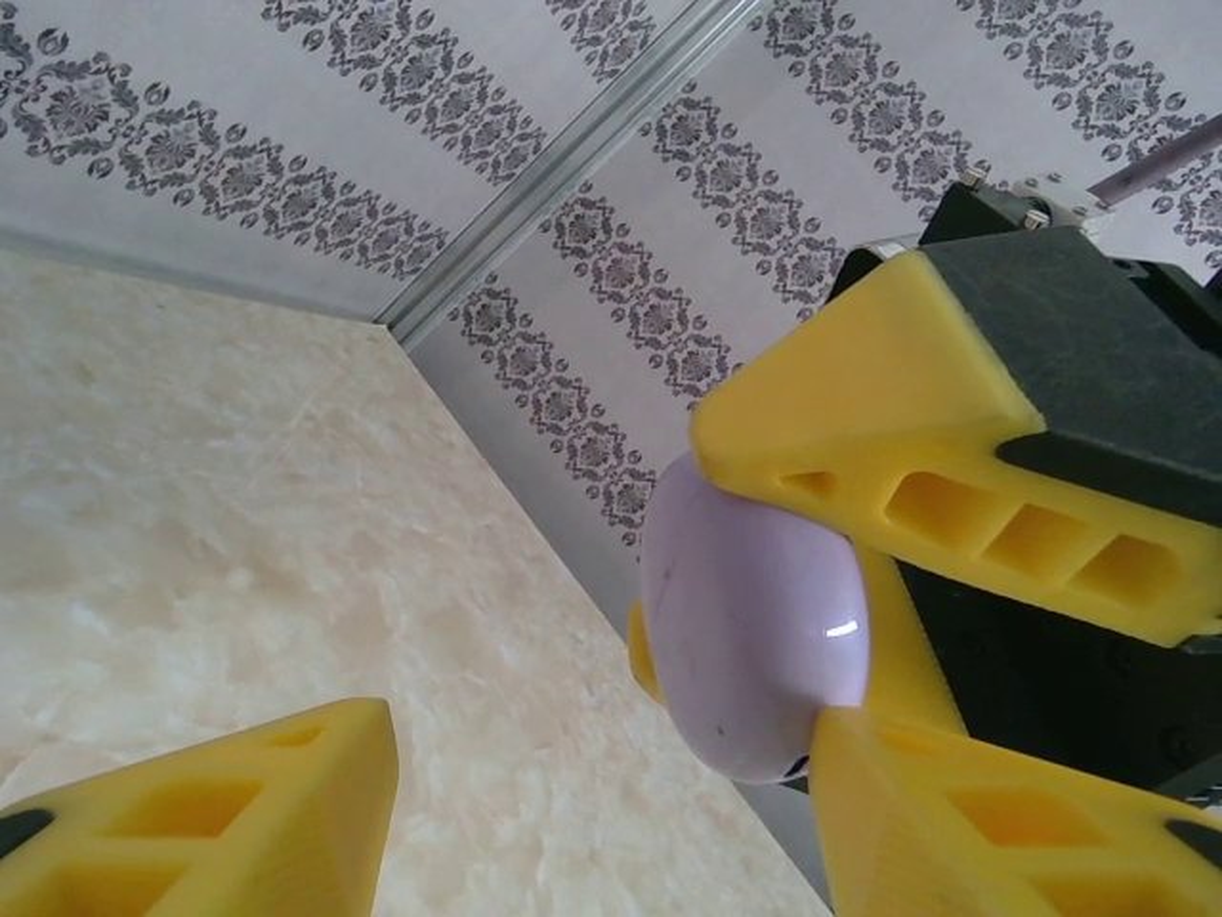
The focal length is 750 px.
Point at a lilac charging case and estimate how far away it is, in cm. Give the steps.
Location: (753, 593)
Edge pixels: (747, 500), (767, 782)
Apparent size = √((767 - 747)² + (782 - 500)²) = 283 px
Actual size ≈ 3.8 cm
Depth = focal length · actual size / apparent size = 750 · 3.8 / 283 = 10.1 cm
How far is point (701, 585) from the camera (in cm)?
10.0
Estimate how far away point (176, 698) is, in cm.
29.5
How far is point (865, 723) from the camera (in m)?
0.084
